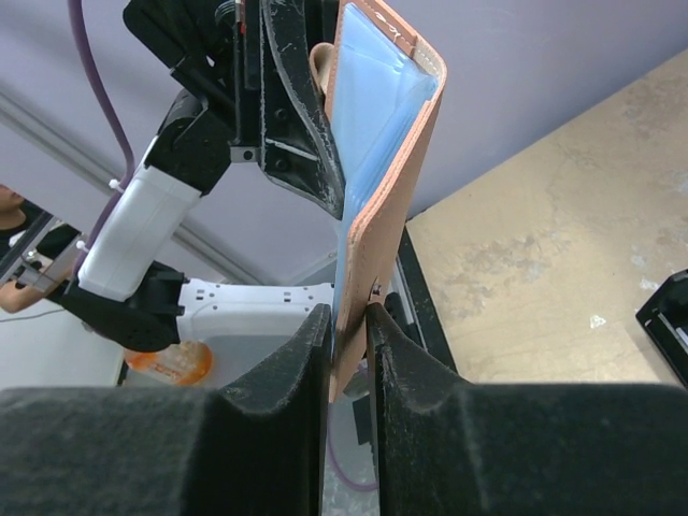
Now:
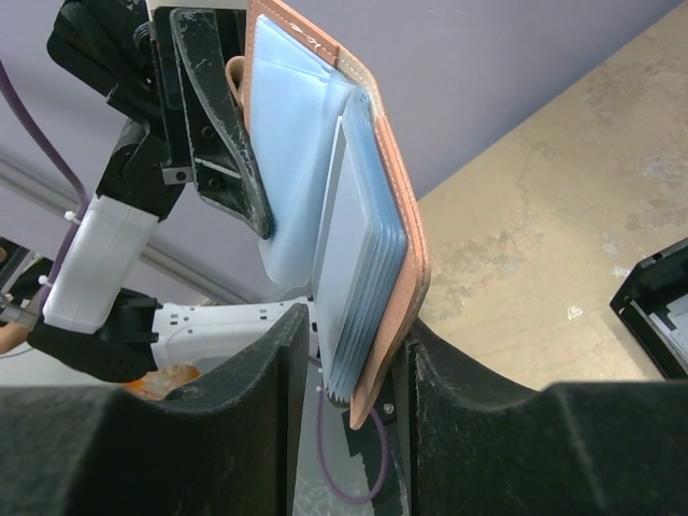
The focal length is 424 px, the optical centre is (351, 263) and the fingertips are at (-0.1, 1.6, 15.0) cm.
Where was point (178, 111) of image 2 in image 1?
[255, 91]
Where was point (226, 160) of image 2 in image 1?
[298, 142]
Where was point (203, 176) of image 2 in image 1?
[272, 157]
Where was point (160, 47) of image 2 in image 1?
[246, 29]
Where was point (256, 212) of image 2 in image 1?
[334, 193]
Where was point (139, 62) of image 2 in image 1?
[210, 39]
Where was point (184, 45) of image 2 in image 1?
[272, 29]
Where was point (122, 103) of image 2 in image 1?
[183, 76]
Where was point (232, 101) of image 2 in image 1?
[313, 86]
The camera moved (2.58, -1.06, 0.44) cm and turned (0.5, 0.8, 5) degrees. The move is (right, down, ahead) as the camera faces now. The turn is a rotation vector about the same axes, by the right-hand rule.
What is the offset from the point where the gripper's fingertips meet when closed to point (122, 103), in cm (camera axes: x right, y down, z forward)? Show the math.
In image 1: (183, 76)
Lens distortion: small
With the camera's turn undone = (183, 76) rotated by (-0.5, -0.8, -5) degrees = (161, 95)
Disparity in x = 161 − 122 = 39 px
Pixels from centre = 161 − 351 = -190 px
Depth = (focal length × move right − pixels from centre × move ahead) / disparity = (424 × 2.58 − (-190) × 0.44) / 39 = (1093.92 − (-83.6)) / 39 = 1177.52 / 39 = 30.2 cm
Right of the camera ≈ -16.6 cm
Down from the camera ≈ -11.6 cm
From the fingertips = (right, down, depth) − fingertips = (-16.6, -11.6, 30.2) − (-0.1, 1.6, 15.0) = (-16.5, -13.2, 15.2) cm
Would the fingertips close on that exact spot? no
